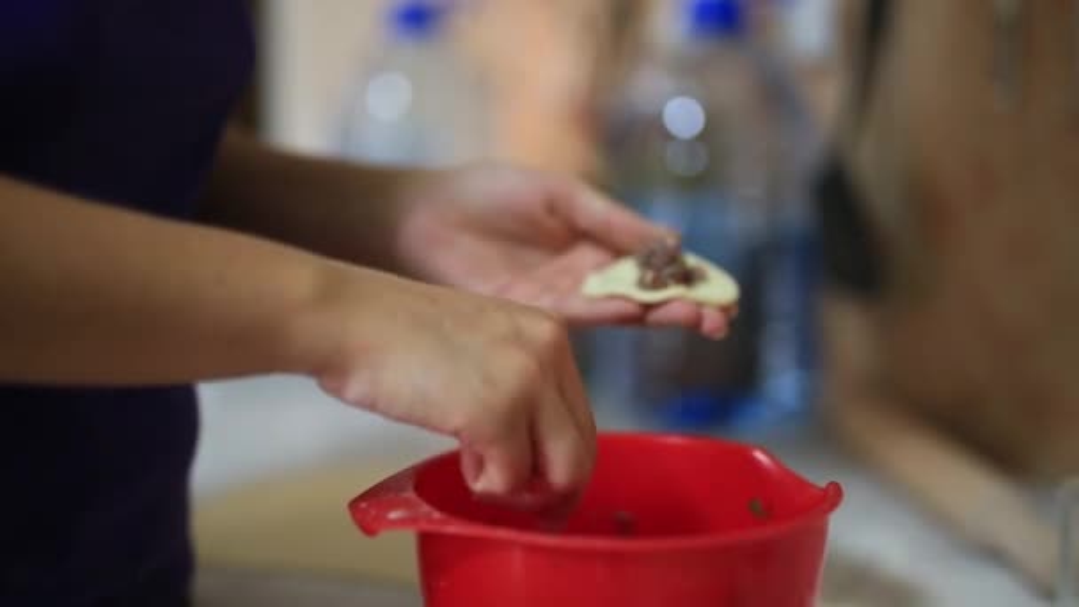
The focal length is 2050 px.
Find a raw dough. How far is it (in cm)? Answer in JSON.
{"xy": [634, 291], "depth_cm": 105.9}
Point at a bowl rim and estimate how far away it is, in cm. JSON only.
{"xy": [588, 542], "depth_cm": 84.1}
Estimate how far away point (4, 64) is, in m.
0.954
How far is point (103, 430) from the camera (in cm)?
103.9
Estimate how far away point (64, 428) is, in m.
1.017
